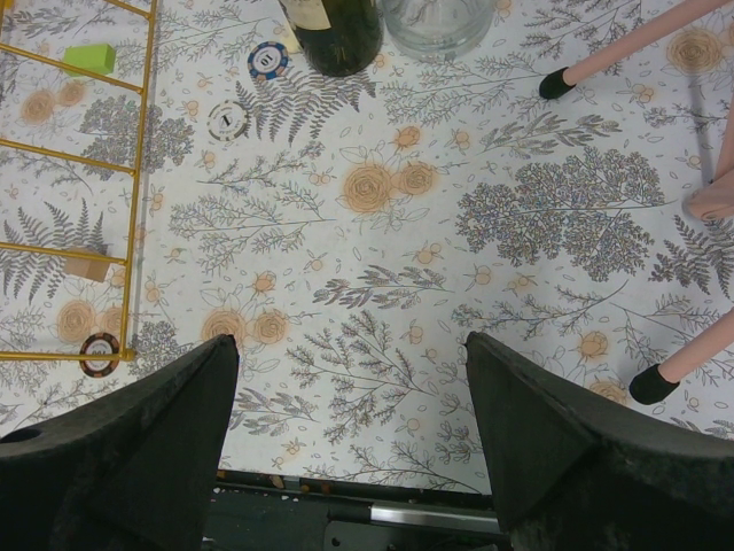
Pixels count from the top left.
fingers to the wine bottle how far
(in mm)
about 318 mm
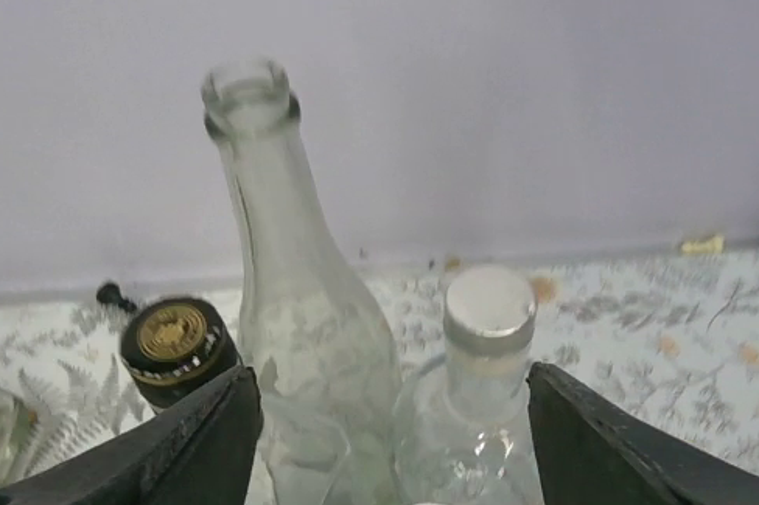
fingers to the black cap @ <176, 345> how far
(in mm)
about 65 mm
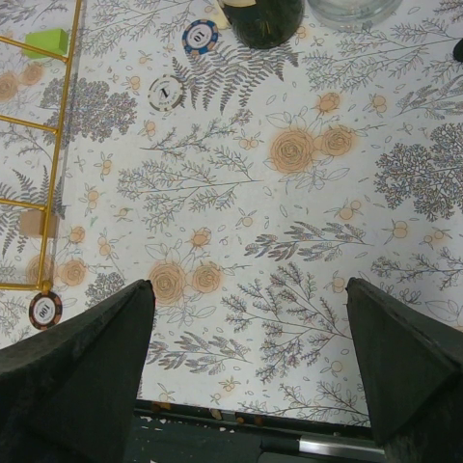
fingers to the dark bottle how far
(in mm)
about 304 mm
